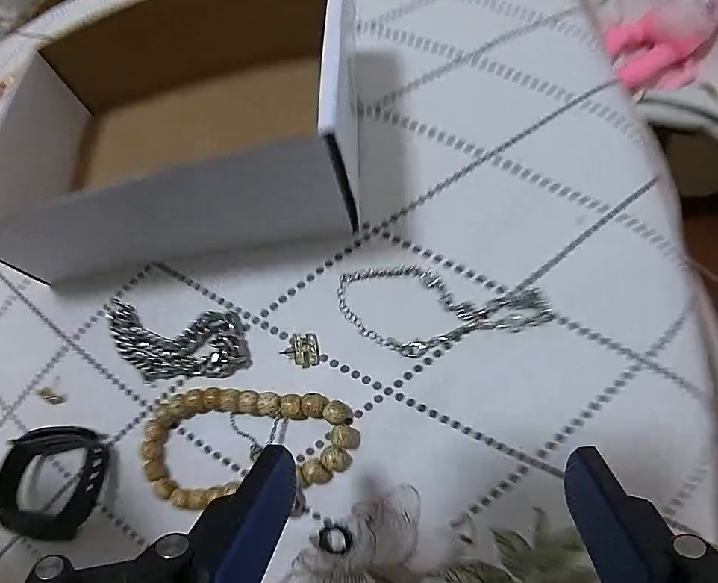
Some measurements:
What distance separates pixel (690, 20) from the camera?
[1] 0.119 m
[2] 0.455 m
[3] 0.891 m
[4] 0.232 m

2

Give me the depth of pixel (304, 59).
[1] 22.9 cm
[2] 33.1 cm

1

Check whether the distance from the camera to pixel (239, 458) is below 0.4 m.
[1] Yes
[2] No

1

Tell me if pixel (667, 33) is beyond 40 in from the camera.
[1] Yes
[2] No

2

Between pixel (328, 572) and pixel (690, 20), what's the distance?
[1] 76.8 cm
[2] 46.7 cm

1

